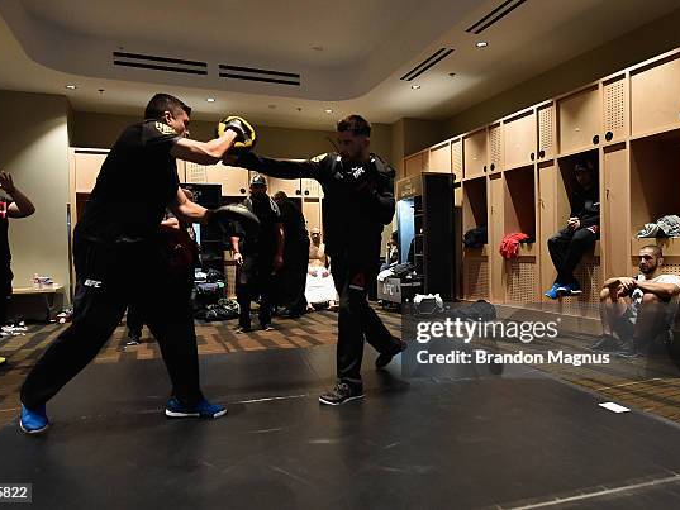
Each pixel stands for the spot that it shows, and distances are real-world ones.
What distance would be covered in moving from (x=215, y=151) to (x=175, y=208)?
46 cm

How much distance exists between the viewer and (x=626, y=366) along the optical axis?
10.5ft

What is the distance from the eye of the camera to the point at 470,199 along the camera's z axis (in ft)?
22.6

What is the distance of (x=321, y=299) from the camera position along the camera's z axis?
6.79m

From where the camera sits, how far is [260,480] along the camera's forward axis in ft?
4.88

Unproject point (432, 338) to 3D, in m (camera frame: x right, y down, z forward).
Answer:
(0.71, 0.64, 3.68)

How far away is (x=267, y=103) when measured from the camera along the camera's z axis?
7.06 meters

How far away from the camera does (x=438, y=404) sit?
2221 mm

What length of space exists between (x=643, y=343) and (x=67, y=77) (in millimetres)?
6736

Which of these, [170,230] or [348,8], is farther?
[348,8]

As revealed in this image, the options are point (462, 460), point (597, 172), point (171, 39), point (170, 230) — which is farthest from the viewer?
point (171, 39)

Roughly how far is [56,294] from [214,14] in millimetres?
4280

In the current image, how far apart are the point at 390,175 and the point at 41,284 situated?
18.3 feet

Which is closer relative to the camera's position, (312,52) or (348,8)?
(348,8)

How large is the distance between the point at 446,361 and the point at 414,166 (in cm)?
547

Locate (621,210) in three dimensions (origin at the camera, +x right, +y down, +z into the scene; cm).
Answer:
(258, -41, 441)

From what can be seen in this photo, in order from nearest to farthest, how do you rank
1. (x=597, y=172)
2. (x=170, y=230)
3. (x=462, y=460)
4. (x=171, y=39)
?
(x=462, y=460)
(x=170, y=230)
(x=597, y=172)
(x=171, y=39)

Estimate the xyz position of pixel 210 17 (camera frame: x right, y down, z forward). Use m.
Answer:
(-1.44, -2.65, 5.27)

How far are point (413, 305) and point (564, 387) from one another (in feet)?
12.0

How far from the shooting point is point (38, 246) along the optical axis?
21.3 ft

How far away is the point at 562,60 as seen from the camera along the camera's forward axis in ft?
19.2

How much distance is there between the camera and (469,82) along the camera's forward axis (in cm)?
657
